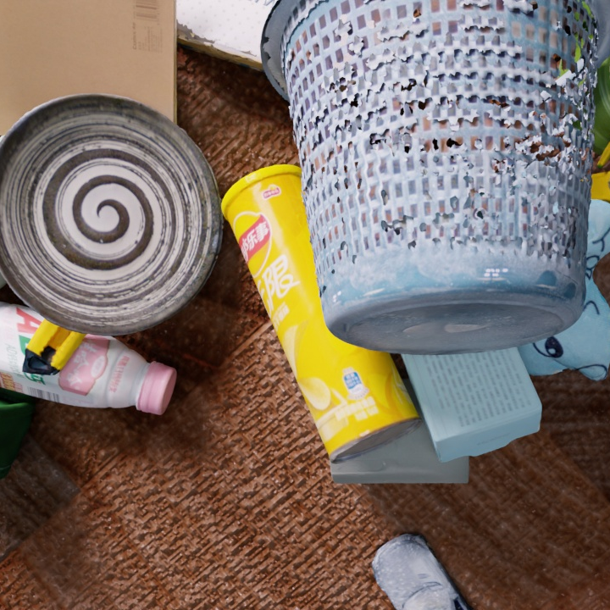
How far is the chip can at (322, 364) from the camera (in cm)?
56.2
